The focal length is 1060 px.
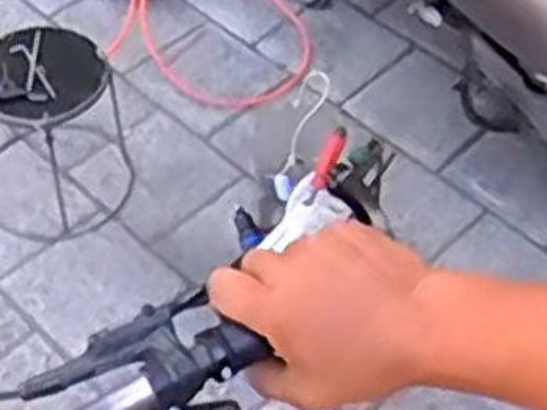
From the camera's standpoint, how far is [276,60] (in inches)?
85.12

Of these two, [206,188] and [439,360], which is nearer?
[439,360]

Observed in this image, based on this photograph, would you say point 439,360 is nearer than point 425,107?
Yes

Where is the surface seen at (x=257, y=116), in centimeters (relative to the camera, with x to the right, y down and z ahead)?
(-2.8, -15.9, 190.6)

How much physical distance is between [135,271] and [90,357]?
3.978 feet

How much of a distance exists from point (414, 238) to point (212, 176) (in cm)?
39.3

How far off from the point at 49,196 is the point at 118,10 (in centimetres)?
46.0

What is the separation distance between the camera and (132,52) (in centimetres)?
210.1

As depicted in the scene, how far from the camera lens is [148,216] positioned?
1.931 metres

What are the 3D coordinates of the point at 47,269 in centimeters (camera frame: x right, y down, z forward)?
(-39.3, 11.3, 183.7)

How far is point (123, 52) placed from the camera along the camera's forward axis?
2127mm

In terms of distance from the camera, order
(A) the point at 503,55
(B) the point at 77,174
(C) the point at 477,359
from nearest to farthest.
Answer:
1. (C) the point at 477,359
2. (A) the point at 503,55
3. (B) the point at 77,174

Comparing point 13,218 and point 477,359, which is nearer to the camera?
point 477,359

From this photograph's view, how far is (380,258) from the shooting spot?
616 mm

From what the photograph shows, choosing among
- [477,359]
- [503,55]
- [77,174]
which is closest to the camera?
[477,359]

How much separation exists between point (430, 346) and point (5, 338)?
1.300m

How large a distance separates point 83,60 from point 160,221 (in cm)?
33.8

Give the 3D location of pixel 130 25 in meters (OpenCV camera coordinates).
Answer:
(-0.288, -0.362, 2.138)

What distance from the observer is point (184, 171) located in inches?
77.59

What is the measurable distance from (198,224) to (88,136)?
0.310 meters

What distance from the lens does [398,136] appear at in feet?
6.620

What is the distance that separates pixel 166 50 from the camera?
2.154 meters

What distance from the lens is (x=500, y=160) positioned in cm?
194.4
